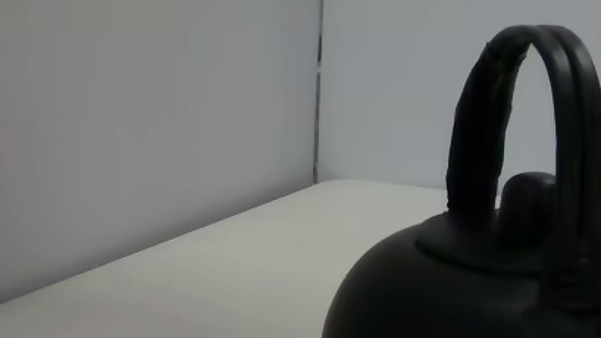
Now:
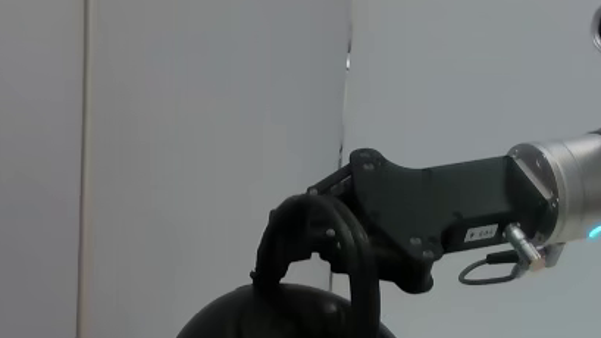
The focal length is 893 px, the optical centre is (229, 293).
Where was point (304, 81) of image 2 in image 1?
out of view
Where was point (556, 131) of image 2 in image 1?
out of view
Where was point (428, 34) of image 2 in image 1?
out of view
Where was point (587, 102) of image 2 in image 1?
out of view
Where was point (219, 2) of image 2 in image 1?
out of view
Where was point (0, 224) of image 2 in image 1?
out of view
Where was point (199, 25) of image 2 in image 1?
out of view
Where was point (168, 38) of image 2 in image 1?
out of view
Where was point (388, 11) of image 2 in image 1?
out of view
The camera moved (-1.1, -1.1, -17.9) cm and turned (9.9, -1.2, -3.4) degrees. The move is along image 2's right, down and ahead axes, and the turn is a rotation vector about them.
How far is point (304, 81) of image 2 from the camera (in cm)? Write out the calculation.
Same point in image 1: out of view, so can't triangulate
Depth by eye: about 87.9 cm
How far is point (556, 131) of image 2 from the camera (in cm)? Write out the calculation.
Same point in image 1: out of view, so can't triangulate
Depth by eye: about 85.1 cm
